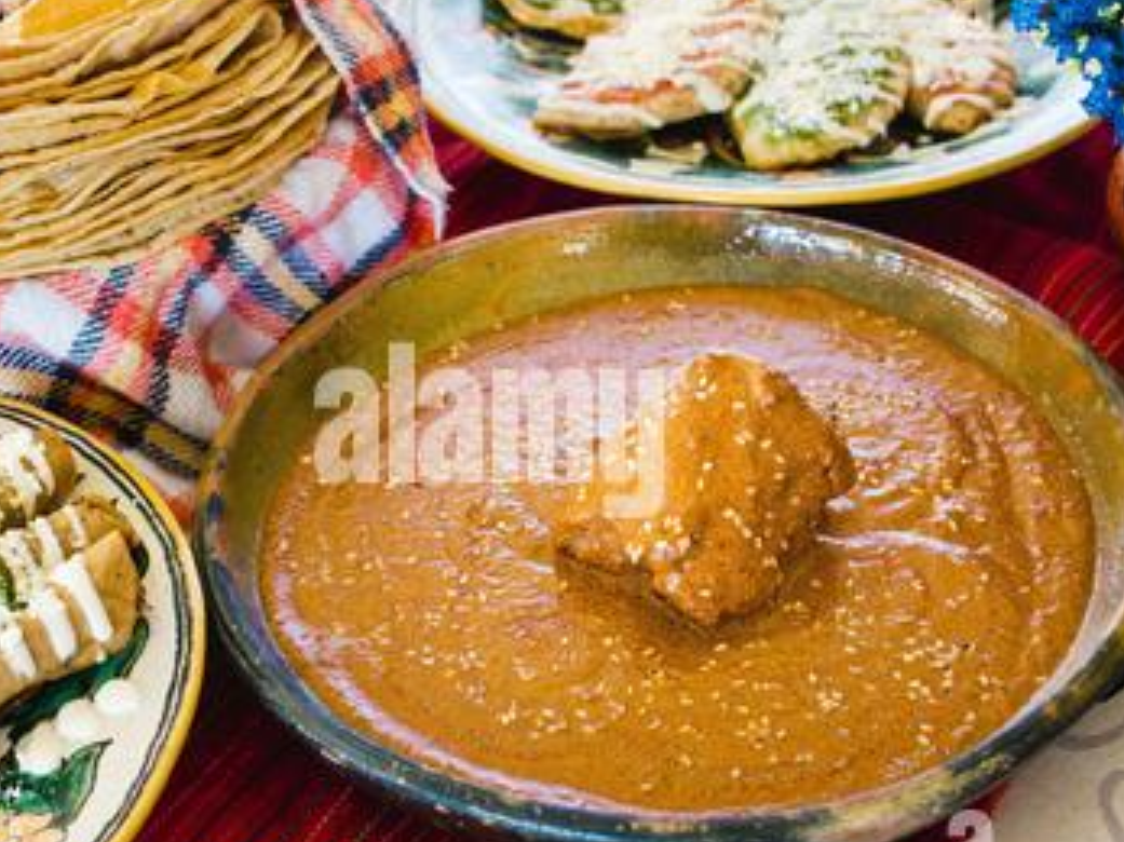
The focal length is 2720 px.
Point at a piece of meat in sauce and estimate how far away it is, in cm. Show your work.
Pixel: (711, 490)
Endpoints: (607, 571), (814, 412)
Size in pixels = √((814 − 607)² + (571 − 412)²) = 261 px
Actual size ≈ 7.6 cm
Depth = focal length × actual size ÷ size in pixels = 2720 × 7.6 ÷ 261 = 79.2 cm
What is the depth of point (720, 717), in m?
0.753
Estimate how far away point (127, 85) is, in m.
0.837
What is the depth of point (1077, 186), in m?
1.017
